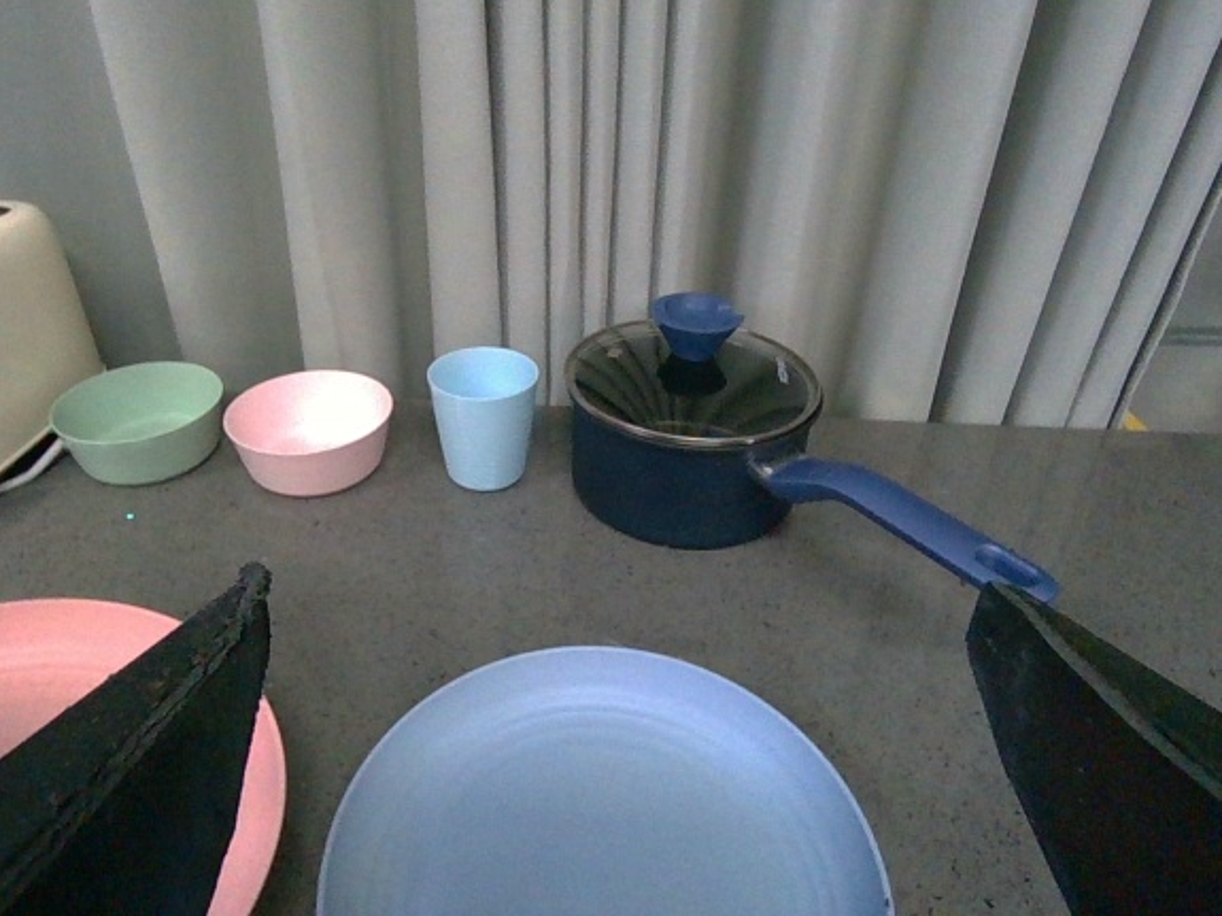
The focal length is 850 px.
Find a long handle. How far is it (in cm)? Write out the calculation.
Position in the image: (800, 479)
Endpoints: (770, 459), (1058, 590)
Span in pixels = √((1058 - 770)² + (590 - 459)²) = 316 px
Actual span ≈ 17.1 cm
Distance = focal length · actual span / span in pixels = 850 · 17.1 / 316 = 46.0 cm
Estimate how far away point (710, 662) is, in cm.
46.0
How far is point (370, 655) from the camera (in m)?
0.460
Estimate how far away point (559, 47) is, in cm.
54.5
